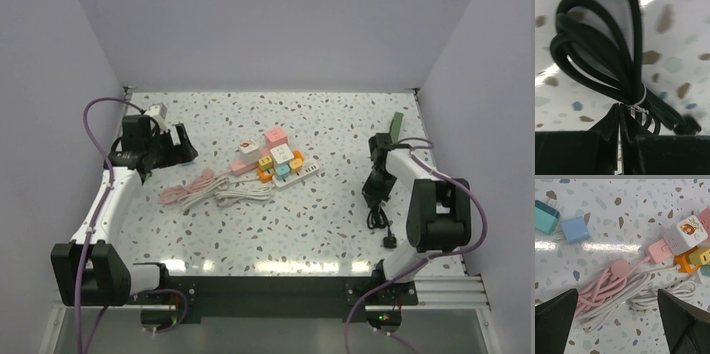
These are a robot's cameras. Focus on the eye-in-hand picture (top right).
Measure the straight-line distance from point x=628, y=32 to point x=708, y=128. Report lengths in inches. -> Approximately 8.7 inches.
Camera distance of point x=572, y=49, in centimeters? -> Roughly 11.8 centimeters from the viewpoint.
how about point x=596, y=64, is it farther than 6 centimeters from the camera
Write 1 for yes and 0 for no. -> 1
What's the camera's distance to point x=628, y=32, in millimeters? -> About 121 millimeters from the camera.
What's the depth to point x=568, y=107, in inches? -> Approximately 6.6 inches.
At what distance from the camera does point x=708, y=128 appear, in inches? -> Depth: 9.7 inches.
